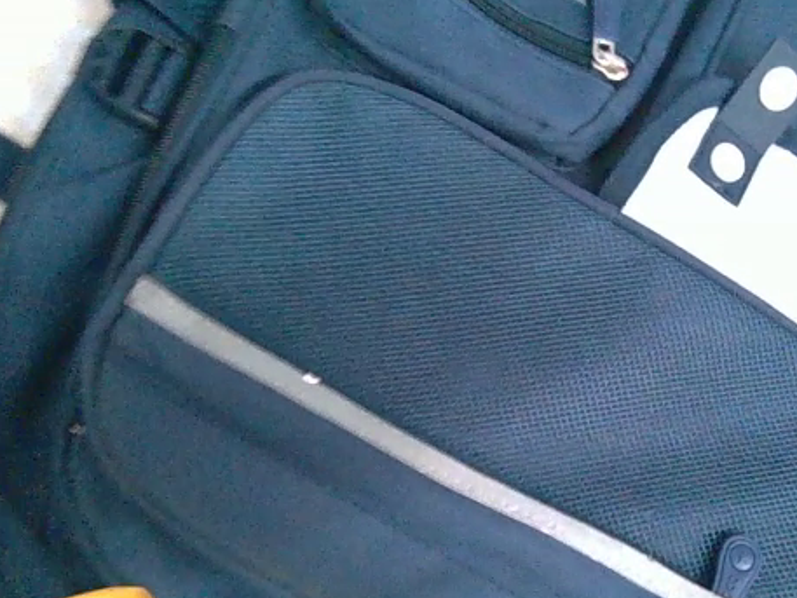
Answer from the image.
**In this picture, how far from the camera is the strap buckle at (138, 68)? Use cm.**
Approximately 22.8 centimetres.

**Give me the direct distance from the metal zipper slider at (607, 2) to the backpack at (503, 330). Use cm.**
Approximately 13.6 centimetres.

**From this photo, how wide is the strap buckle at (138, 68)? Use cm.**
Approximately 3.1 centimetres.

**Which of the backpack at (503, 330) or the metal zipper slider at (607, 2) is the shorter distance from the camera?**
The backpack.

